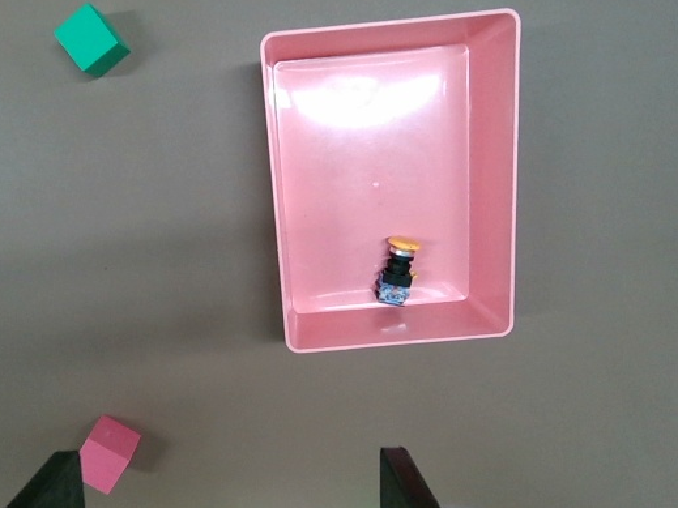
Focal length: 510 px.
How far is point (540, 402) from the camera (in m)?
0.664
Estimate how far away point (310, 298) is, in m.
0.636
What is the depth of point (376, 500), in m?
0.706
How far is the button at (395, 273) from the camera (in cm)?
60.3
